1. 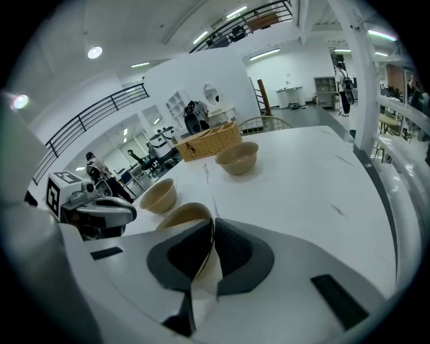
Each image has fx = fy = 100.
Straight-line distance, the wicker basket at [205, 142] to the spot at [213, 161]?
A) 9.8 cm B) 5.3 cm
A)

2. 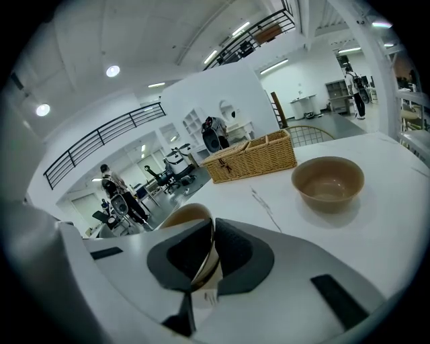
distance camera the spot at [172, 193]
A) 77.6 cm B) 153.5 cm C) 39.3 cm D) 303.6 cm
D)

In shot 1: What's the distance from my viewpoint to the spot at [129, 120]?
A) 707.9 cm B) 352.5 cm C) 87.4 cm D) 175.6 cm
B)

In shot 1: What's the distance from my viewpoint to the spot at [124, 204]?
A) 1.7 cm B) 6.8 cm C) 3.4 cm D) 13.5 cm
D)

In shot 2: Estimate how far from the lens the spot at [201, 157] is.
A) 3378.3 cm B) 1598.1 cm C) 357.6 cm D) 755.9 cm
C)

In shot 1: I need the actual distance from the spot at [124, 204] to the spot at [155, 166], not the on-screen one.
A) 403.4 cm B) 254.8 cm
A)

